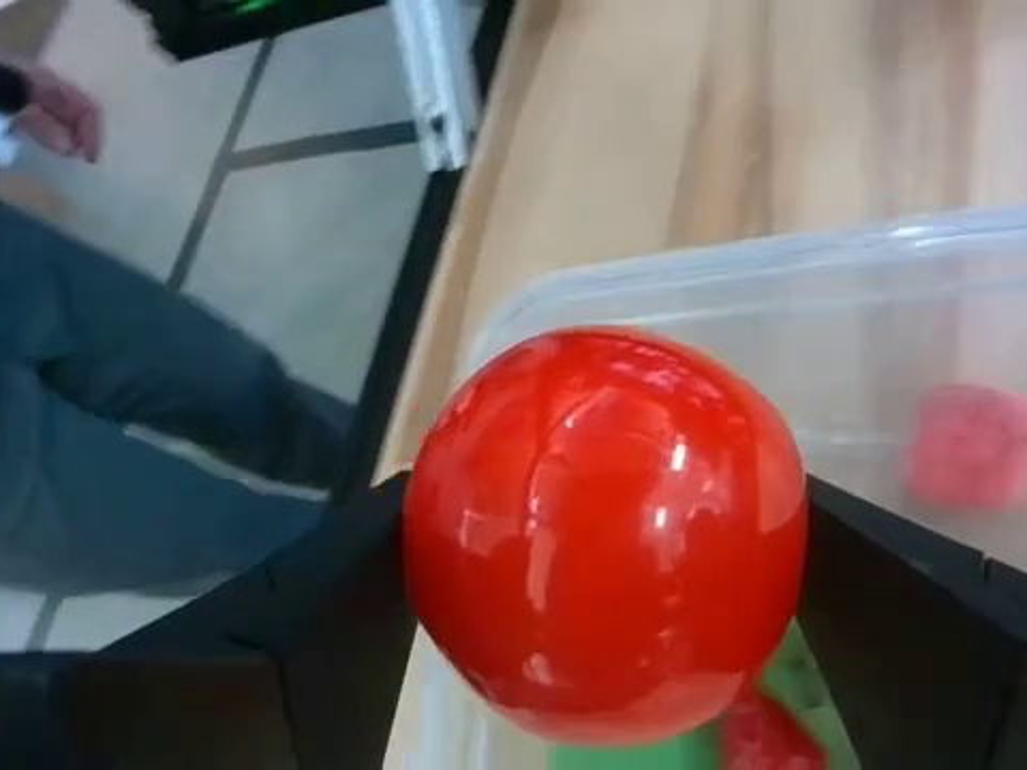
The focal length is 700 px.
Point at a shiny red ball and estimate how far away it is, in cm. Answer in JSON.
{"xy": [602, 531], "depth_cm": 7.7}
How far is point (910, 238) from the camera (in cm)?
18.5
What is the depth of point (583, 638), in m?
0.08
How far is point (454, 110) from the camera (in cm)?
29.0
